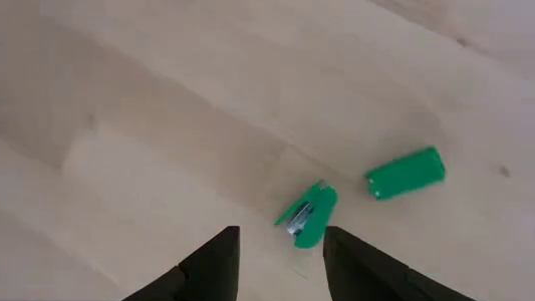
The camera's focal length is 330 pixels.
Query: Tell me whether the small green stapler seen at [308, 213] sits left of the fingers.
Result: no
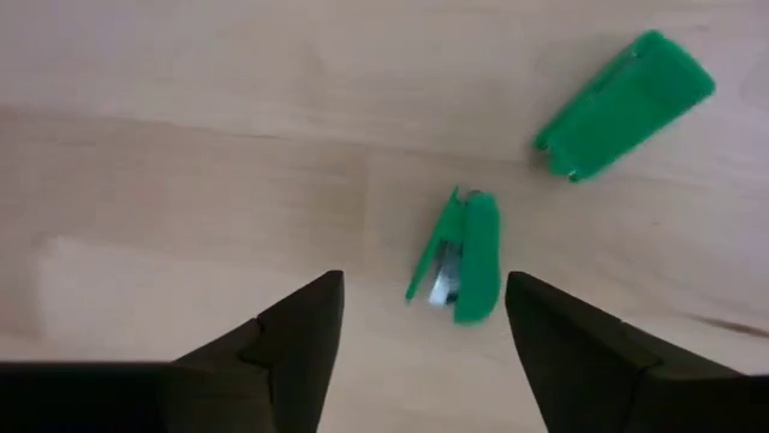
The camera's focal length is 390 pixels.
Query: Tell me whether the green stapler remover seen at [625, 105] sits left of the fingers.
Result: no
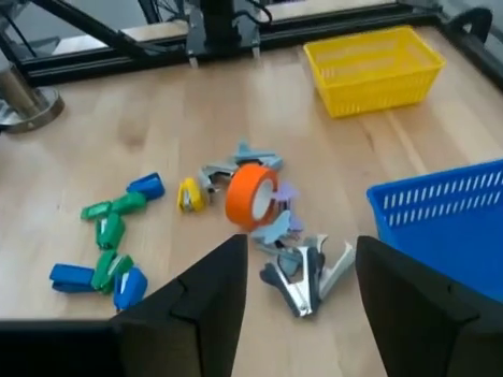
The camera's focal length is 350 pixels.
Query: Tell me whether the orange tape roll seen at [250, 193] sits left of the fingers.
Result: yes
